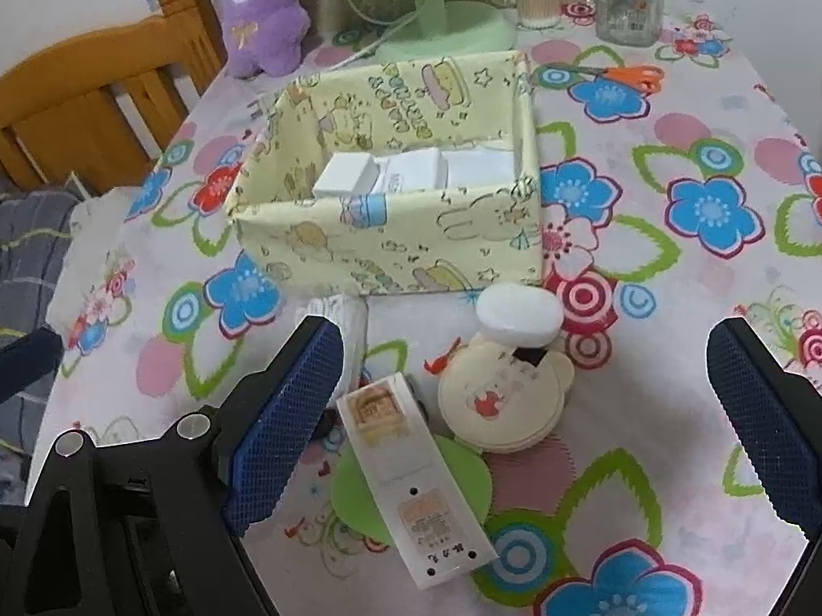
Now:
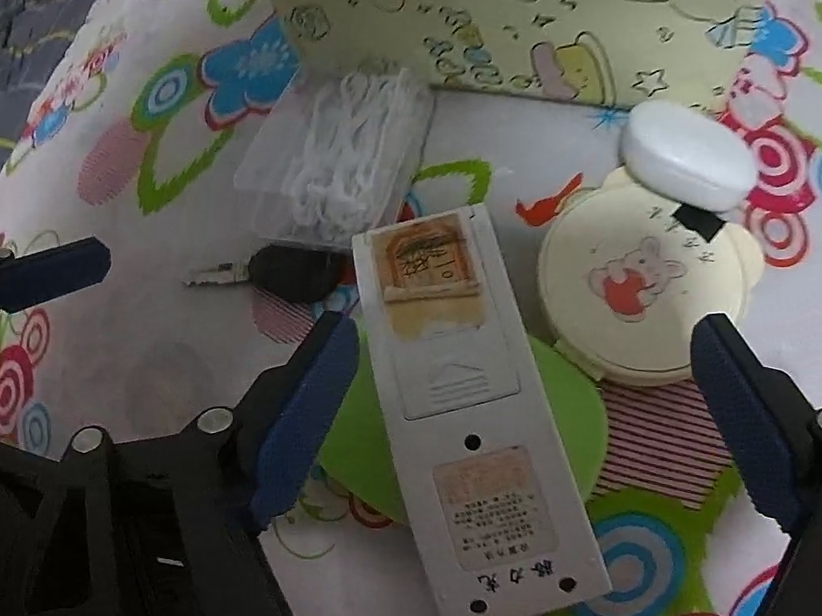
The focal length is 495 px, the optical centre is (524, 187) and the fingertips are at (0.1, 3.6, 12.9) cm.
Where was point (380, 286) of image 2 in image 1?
[355, 423]
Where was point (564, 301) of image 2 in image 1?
[454, 415]
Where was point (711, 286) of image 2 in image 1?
[538, 392]
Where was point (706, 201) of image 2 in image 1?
[530, 343]
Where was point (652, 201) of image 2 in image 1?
[500, 348]
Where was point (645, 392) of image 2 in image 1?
[512, 455]
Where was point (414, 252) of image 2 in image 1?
[369, 404]
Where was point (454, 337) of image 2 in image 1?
[395, 442]
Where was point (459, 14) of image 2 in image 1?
[366, 261]
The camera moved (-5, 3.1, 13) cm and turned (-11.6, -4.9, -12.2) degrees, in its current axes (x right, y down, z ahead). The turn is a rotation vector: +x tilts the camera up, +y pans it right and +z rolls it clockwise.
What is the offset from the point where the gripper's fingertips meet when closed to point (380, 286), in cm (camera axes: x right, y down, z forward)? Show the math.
Match in image 1: (355, 423)
Lens distortion: too large to triangulate
Depth by eye ≈ 13.6 cm
Right of the camera ≈ -4.1 cm
Down from the camera ≈ 2.8 cm
From the fingertips = (right, down, depth) - fingertips = (-4.1, 2.8, 13.6) - (0.1, 3.6, 12.9) = (-4.2, -0.8, 0.7) cm
Between the fingers? maybe
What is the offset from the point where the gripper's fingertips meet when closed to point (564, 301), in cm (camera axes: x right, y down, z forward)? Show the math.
Match in image 1: (454, 415)
Lens distortion: too large to triangulate
Depth by eye ≈ 15.3 cm
Right of the camera = (x - centre x) · depth / focal length = (564 - 524) · 15.3 / 495 = 1.2 cm
Down from the camera = (y - centre y) · depth / focal length = (301 - 187) · 15.3 / 495 = 3.5 cm
From the fingertips = (right, down, depth) - fingertips = (1.2, 3.5, 15.3) - (0.1, 3.6, 12.9) = (1.1, -0.1, 2.4) cm
Between the fingers? no
